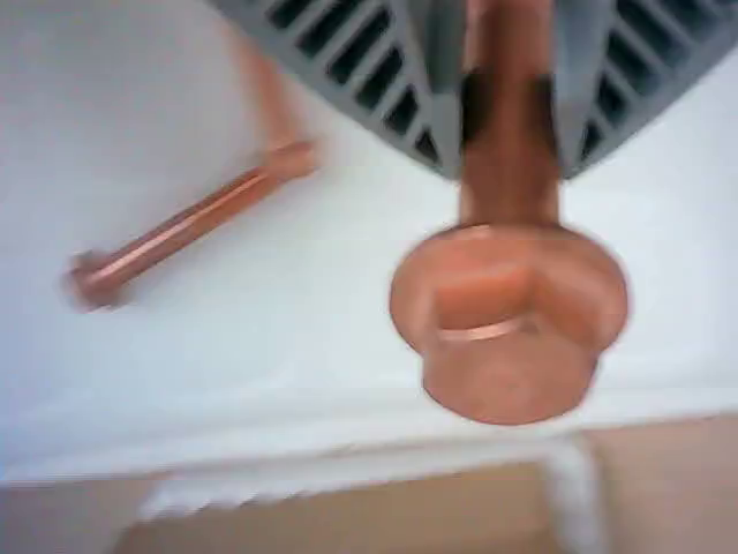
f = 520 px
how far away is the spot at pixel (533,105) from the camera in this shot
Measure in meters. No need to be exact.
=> 0.09 meters.
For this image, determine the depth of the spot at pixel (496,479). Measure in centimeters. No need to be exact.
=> 30 centimeters.
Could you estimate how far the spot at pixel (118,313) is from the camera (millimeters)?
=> 306 millimeters.
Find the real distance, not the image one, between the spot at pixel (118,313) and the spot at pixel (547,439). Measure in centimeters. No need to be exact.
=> 26 centimeters.
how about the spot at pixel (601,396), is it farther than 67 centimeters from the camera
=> No.
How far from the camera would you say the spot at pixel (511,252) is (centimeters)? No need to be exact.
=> 8 centimeters.
